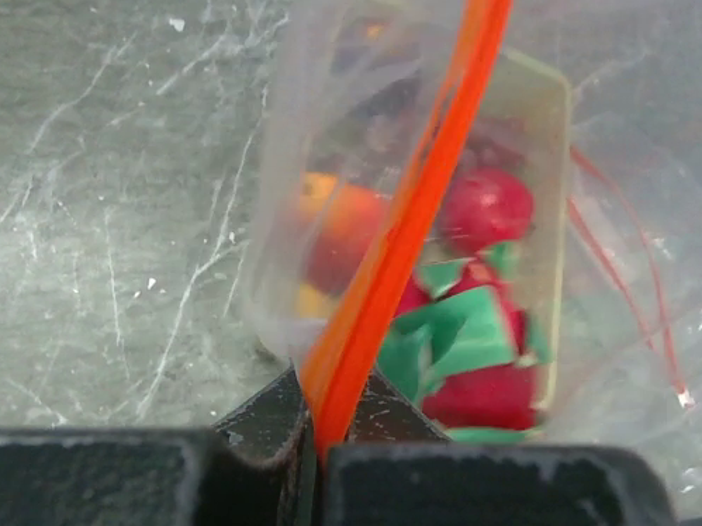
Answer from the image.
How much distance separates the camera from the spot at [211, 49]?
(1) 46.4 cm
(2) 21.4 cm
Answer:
(1)
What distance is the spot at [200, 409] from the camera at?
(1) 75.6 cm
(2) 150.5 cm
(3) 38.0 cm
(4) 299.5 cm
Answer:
(3)
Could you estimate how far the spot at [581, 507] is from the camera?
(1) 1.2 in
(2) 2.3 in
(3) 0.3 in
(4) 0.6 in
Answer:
(1)
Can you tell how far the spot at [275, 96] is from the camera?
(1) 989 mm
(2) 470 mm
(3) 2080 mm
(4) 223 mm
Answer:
(2)
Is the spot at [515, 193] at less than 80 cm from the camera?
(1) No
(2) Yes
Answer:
(2)
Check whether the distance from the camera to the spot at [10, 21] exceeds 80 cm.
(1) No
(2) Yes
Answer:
(1)
